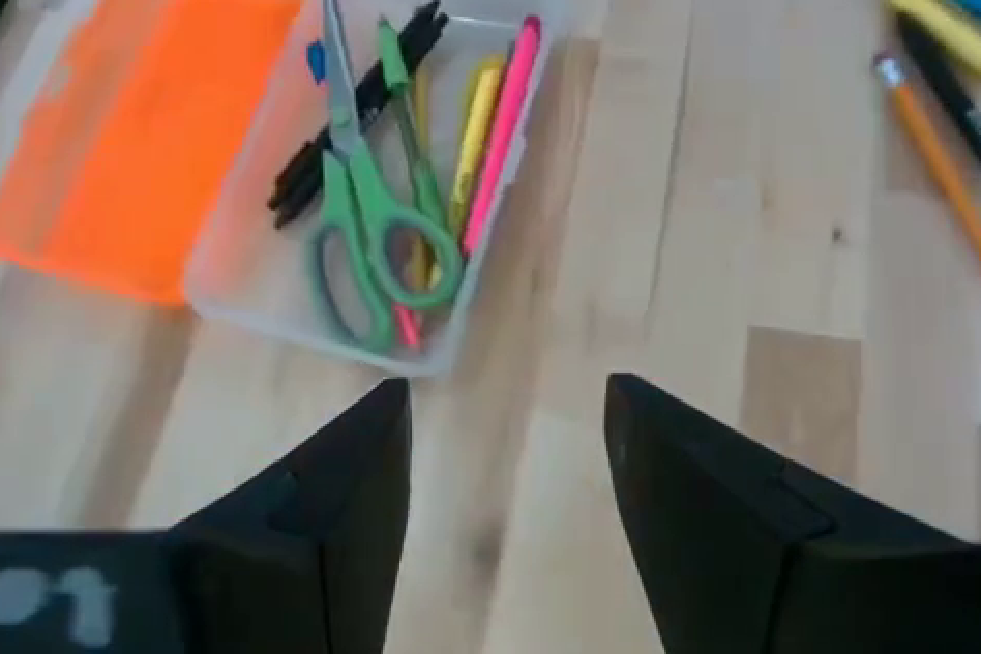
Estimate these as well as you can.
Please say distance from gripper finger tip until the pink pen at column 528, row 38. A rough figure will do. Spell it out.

Twenty-eight centimetres.

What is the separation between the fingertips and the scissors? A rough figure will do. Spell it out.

Twenty-two centimetres.

